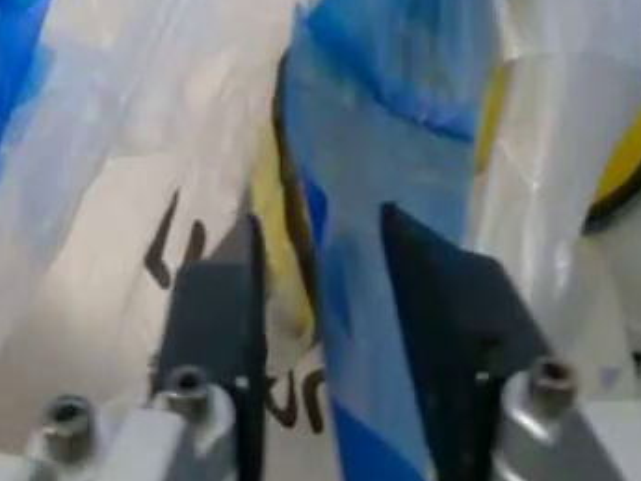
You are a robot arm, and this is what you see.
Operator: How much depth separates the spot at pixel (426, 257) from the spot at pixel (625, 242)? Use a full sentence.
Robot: Subtracting the depth of the spot at pixel (426, 257) from that of the spot at pixel (625, 242) gives 156 mm.
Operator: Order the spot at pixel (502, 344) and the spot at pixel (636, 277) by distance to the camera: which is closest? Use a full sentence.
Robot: Comparing how far the spot at pixel (502, 344) and the spot at pixel (636, 277) are from the camera, the nearer is the spot at pixel (502, 344).
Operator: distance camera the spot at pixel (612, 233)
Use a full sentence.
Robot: The camera sees the spot at pixel (612, 233) at a depth of 272 mm.
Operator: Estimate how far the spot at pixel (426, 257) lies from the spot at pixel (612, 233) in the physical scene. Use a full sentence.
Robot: Measured in 3D, the distance from the spot at pixel (612, 233) to the spot at pixel (426, 257) is 190 mm.
